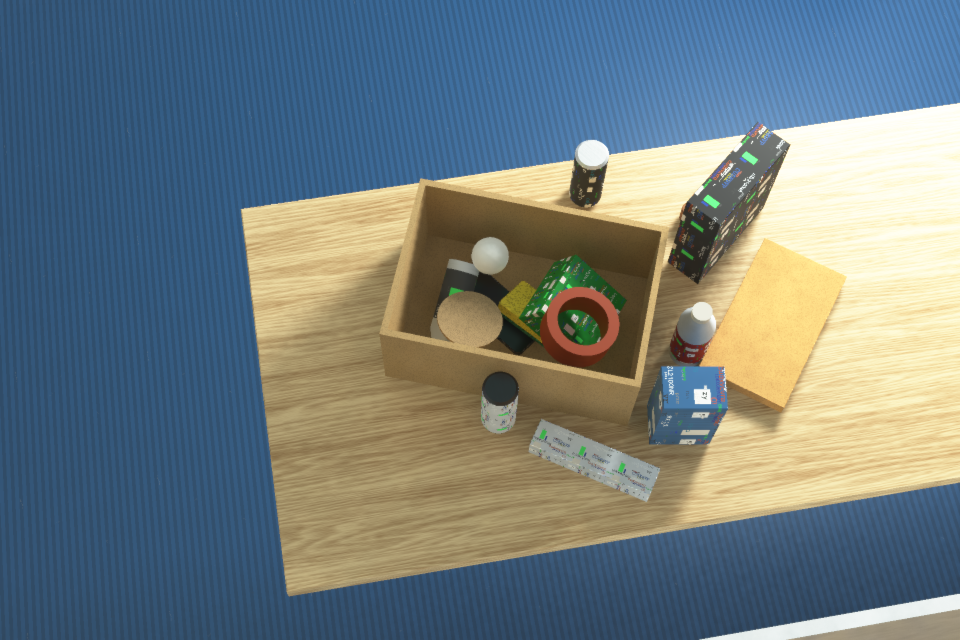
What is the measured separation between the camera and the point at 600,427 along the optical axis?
2108mm

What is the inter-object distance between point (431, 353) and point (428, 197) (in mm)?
258

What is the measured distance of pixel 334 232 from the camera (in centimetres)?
223.2

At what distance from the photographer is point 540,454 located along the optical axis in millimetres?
2076

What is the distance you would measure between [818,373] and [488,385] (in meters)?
0.538

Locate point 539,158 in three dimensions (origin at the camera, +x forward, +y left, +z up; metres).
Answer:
(3.145, -0.136, 0.368)

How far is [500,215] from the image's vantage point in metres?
2.113

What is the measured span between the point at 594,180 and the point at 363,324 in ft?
1.404

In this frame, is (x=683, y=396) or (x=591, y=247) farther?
(x=591, y=247)

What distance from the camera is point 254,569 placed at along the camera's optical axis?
108.94 inches

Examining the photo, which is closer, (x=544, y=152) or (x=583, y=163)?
(x=583, y=163)

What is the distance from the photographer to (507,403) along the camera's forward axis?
6.502 feet

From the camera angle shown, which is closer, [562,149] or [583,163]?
[583,163]

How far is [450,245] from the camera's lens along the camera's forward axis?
7.291ft

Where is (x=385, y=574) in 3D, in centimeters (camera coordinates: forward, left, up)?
(201.5, 13.8, -37.2)

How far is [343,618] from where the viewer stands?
273.1 centimetres

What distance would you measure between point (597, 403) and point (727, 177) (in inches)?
15.21
